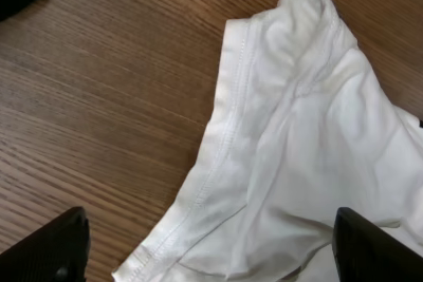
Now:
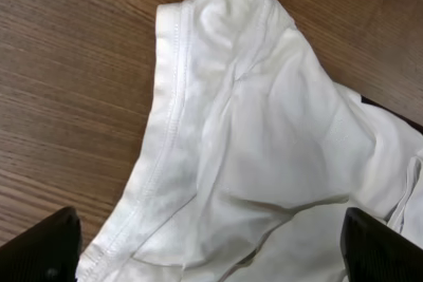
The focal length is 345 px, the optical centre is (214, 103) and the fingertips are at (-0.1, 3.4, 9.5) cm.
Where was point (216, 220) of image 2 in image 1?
[263, 233]
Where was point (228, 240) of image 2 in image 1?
[274, 254]
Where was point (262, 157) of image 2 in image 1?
[315, 175]
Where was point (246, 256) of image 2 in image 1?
[291, 272]
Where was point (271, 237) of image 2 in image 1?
[316, 255]
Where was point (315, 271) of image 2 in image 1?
out of view
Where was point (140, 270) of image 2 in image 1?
[185, 276]
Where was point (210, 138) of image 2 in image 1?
[265, 152]
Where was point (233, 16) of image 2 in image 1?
[297, 34]
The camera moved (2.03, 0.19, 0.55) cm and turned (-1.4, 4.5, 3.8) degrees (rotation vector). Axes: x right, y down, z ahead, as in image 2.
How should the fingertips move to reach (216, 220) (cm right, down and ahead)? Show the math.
Same point in image 1: (263, 233)
Lens distortion: small
Without the rotation = (263, 233) rotated by (1.4, -4.5, -3.8) degrees = (243, 220)
Parallax in x = 243 - 216 = 27 px
Pixels from centre = 243 - 214 = 29 px
Depth = (focal length · move right - pixels from centre · move ahead) / parallax = (345 · 2.03 - 29 · 0.55) / 27 = (700.35 - 15.95) / 27 = 684.4 / 27 = 25.3 cm
Right of the camera = (x - centre x) · depth / focal length = (216 - 214) · 25.3 / 345 = 0.1 cm
Down from the camera = (y - centre y) · depth / focal length = (220 - 103) · 25.3 / 345 = 8.6 cm
From the fingertips = (right, down, depth) - fingertips = (0.1, 8.6, 25.3) - (-0.1, 3.4, 9.5) = (0.2, 5.2, 15.8) cm
Would closing now pinch that exact spot? no
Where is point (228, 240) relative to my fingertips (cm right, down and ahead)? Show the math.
Same point in image 1: (274, 254)
Lens distortion: small
Without the rotation = (274, 254) rotated by (1.4, -4.5, -3.8) degrees = (255, 239)
Parallax in x = 255 - 228 = 27 px
Pixels from centre = 255 - 214 = 41 px
Depth = (focal length · move right - pixels from centre · move ahead) / parallax = (345 · 2.03 - 41 · 0.55) / 27 = (700.35 - 22.55) / 27 = 677.8 / 27 = 25.1 cm
Right of the camera = (x - centre x) · depth / focal length = (228 - 214) · 25.1 / 345 = 1.0 cm
Down from the camera = (y - centre y) · depth / focal length = (240 - 103) · 25.1 / 345 = 10.0 cm
From the fingertips = (right, down, depth) - fingertips = (1.0, 10.0, 25.1) - (-0.1, 3.4, 9.5) = (1.1, 6.6, 15.6) cm
Would closing now pinch that exact spot? no
